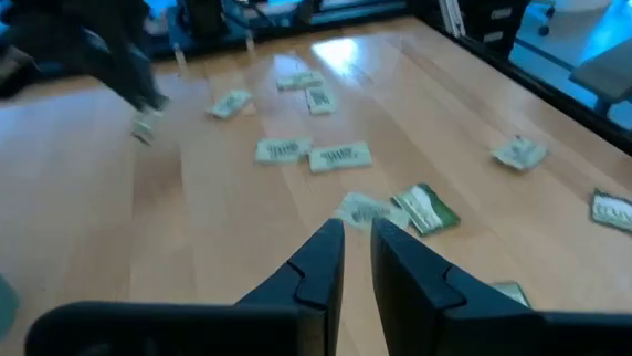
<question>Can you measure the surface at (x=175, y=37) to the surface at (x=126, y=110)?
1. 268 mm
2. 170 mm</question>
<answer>2</answer>
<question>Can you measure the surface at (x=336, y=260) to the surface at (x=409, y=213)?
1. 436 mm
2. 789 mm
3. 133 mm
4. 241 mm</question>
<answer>4</answer>
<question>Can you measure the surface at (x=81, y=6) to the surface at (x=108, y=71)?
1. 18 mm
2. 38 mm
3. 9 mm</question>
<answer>2</answer>
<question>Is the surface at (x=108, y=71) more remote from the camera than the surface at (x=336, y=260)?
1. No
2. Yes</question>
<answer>2</answer>
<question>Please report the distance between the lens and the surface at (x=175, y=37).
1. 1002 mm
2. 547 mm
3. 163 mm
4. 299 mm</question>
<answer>2</answer>
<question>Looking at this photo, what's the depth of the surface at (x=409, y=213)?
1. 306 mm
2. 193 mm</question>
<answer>1</answer>
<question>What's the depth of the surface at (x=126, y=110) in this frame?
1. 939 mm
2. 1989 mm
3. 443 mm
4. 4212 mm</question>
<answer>3</answer>
